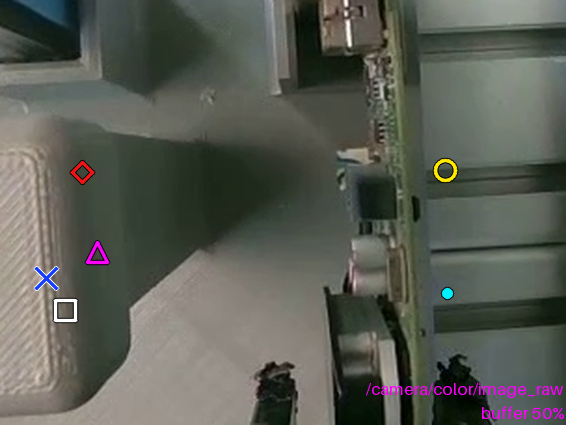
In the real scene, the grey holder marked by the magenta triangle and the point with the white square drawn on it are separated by 0.007 metres, point to point.
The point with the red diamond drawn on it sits 0.072 metres from the camera.
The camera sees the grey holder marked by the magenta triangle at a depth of 0.074 metres.
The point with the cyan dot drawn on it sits 0.214 metres from the camera.
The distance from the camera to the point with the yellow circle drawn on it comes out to 0.211 metres.
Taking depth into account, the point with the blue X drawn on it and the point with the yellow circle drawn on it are 0.159 metres apart.
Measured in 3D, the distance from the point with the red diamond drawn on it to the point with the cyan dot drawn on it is 0.160 metres.
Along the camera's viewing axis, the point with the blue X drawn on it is 0.069 metres out.
